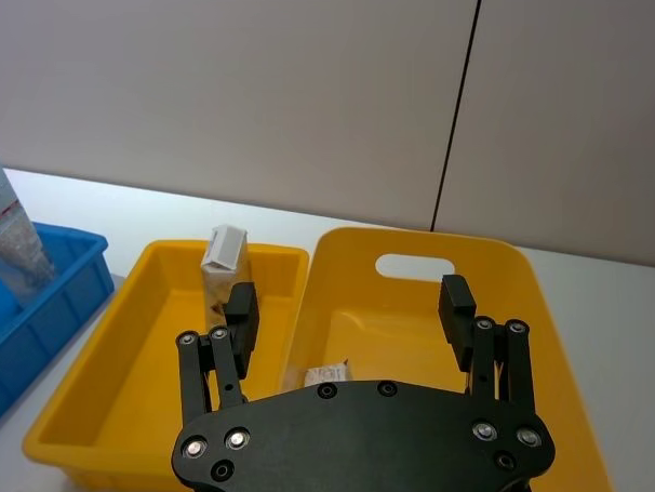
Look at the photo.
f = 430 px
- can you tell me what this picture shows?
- a black two-fingered gripper is held over plastic bins on a white table, with a few packaged items inside them and a plain pale wall behind.
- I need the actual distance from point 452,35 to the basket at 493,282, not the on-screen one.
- 27.4 centimetres
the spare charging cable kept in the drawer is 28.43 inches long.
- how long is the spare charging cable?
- 28.43 inches
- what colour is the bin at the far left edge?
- blue
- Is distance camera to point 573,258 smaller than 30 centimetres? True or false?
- false
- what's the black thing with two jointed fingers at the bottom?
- a robot gripper
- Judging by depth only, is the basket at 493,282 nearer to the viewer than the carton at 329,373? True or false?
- false
